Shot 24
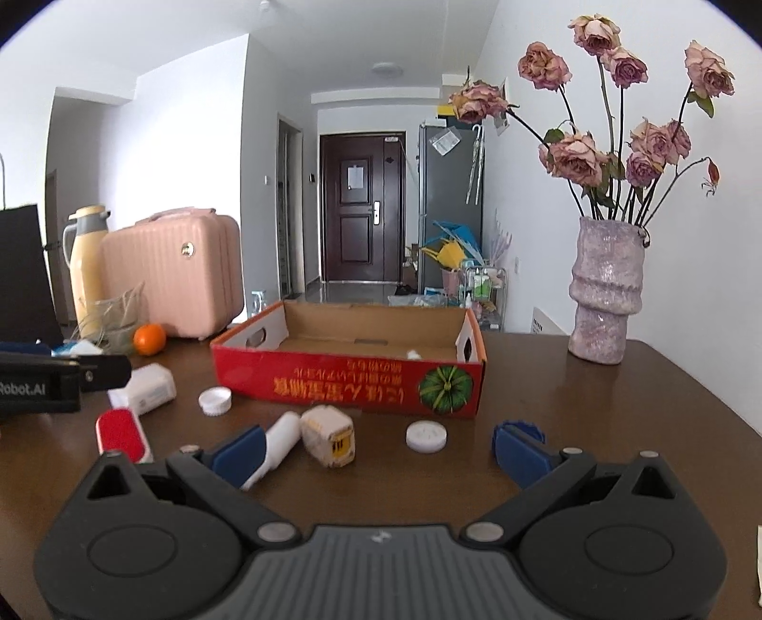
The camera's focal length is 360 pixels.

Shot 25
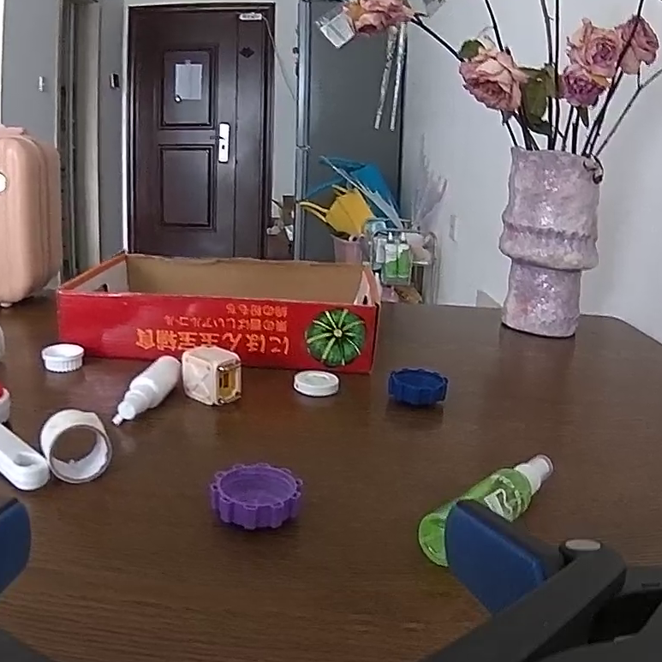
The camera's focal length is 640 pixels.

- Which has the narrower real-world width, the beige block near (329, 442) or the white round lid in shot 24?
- the white round lid
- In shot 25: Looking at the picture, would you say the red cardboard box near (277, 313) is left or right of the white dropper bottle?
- right
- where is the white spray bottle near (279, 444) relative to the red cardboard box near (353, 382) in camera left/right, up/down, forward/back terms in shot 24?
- 6.1 centimeters to the left / 4.9 centimeters down / 8.3 centimeters back
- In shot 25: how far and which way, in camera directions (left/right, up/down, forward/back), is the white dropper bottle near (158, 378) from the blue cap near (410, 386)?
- 21.4 centimeters to the left / 0.7 centimeters up / 0.4 centimeters back
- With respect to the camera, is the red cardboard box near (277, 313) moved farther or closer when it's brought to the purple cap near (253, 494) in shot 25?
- closer
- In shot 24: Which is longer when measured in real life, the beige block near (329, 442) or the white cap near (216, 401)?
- the beige block
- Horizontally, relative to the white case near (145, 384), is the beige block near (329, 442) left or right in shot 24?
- right
